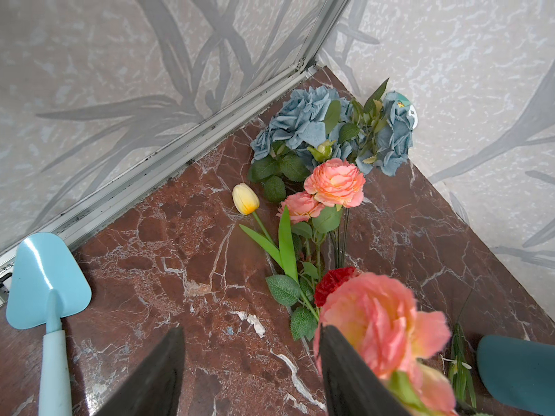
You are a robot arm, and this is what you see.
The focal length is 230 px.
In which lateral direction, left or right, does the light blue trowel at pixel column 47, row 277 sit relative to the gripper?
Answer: Pretty sure it's left.
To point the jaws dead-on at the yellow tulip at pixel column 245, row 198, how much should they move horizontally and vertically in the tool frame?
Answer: Move the gripper 1.0 cm to the left and 5.3 cm down.
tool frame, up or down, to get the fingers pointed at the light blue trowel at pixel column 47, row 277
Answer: Go down.
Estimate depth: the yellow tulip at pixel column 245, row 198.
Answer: I'd estimate 33.5 cm.
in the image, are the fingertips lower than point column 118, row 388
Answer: No.
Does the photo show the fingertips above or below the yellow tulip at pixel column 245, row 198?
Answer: In the photo, the fingertips are below the yellow tulip at pixel column 245, row 198.
